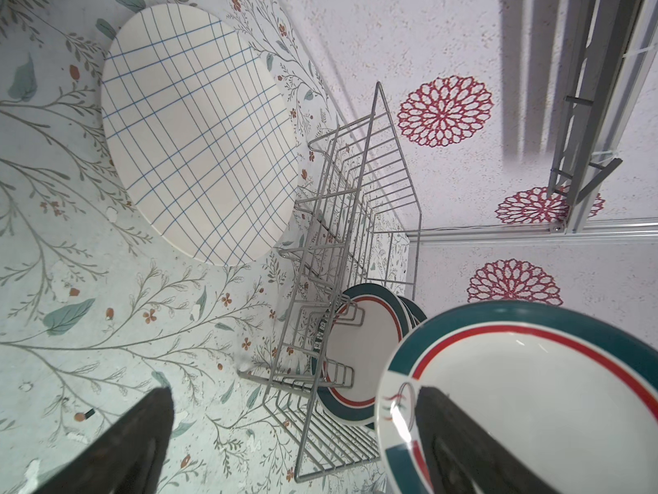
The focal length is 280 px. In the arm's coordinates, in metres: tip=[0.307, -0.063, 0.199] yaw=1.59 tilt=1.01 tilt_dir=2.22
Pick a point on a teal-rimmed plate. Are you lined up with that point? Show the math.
Teal-rimmed plate: pixel (360, 347)
Where the gripper would land if lowered vertically: (90, 326)
Error right in the image ≈ 0.304 m
Error up in the image ≈ -0.068 m
Image right, in the arm's axes = (cos(yaw), sin(yaw)) = (cos(1.59), sin(1.59)) = (-0.019, 1.000)
Image up, in the arm's axes = (-sin(yaw), cos(yaw)) = (-1.000, -0.019)
Move = error right × image right + error up × image up = 0.304 × (-0.019, 1.000) + (-0.068) × (-1.000, -0.019) = (0.062, 0.305) m
New position = tip + move = (0.307, -0.063) + (0.062, 0.305) = (0.369, 0.242) m
Length of the move = √(0.062² + 0.305²) = 0.311 m
Lined up (within 0.02 m)? 0.311 ≥ 0.02, so no
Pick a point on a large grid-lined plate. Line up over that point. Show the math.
Large grid-lined plate: pixel (199, 129)
Where the gripper would land if lowered vertically: (90, 326)
Error right in the image ≈ 0.088 m
Error up in the image ≈ 0.177 m
Image right, in the arm's axes = (cos(yaw), sin(yaw)) = (cos(1.59), sin(1.59)) = (-0.019, 1.000)
Image up, in the arm's axes = (-sin(yaw), cos(yaw)) = (-1.000, -0.019)
Move = error right × image right + error up × image up = 0.088 × (-0.019, 1.000) + 0.177 × (-1.000, -0.019) = (-0.179, 0.085) m
New position = tip + move = (0.307, -0.063) + (-0.179, 0.085) = (0.128, 0.022) m
Length of the move = √((-0.179)² + 0.085²) = 0.198 m
Lined up before the move (within 0.02 m)? 0.198 ≥ 0.02, so no
